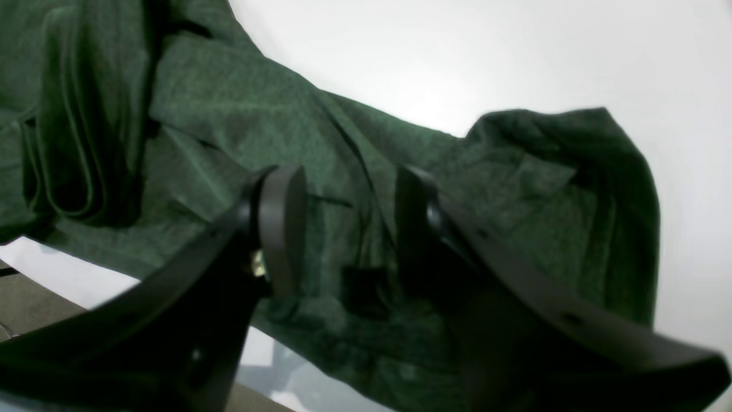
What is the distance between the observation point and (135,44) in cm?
17.7

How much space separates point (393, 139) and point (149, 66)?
0.15 meters

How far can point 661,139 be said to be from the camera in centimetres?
16.3

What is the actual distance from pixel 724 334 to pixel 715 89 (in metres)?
0.13

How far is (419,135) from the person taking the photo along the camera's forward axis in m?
0.15

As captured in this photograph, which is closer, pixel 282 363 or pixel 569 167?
pixel 569 167

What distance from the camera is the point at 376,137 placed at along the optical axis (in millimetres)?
157

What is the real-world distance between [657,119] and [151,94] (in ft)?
0.90

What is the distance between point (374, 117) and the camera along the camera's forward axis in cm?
15.6

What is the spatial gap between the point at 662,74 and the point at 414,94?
5.06 inches

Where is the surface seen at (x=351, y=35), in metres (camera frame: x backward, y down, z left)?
(-0.181, -0.099, 0.008)

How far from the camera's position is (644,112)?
0.536 feet

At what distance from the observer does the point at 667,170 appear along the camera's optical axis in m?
0.16

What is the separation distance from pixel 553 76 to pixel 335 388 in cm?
21.7

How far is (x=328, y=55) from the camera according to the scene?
7.21 inches

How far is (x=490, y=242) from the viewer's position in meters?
0.08

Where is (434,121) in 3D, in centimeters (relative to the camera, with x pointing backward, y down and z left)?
(-17.7, -4.8, -3.9)

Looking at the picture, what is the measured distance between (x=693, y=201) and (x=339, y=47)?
0.21 meters

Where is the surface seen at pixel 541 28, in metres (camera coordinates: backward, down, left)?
(-0.168, -0.096, -0.095)
